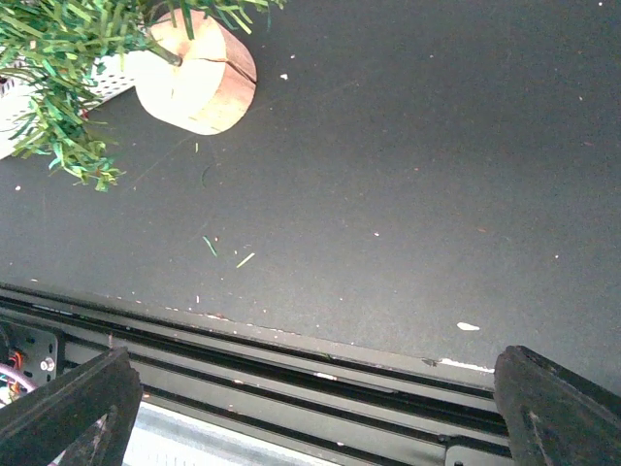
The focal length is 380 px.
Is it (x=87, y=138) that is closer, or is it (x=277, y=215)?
(x=87, y=138)

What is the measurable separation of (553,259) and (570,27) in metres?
0.159

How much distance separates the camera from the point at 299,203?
1.076 ft

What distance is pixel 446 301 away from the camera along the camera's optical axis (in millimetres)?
286

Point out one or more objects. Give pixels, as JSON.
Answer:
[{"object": "tree", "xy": [82, 44]}]

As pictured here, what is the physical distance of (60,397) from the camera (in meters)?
0.067

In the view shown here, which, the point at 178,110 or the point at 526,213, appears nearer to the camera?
the point at 526,213

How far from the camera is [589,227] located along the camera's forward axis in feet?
0.829

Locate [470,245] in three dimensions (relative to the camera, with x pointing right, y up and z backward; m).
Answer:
(0.121, -0.008, -0.280)

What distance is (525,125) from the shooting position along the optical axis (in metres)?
0.266

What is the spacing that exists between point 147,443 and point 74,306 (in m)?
0.177

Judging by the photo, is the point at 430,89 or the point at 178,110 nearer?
the point at 430,89

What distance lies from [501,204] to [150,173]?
323mm

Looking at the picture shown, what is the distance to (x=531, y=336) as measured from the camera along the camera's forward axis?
0.266 m

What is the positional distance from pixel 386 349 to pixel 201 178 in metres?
0.229

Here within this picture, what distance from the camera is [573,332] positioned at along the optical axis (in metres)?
0.256

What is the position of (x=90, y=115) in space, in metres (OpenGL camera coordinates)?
(-0.239, 0.132, -0.417)

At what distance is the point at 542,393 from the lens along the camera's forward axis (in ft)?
0.247
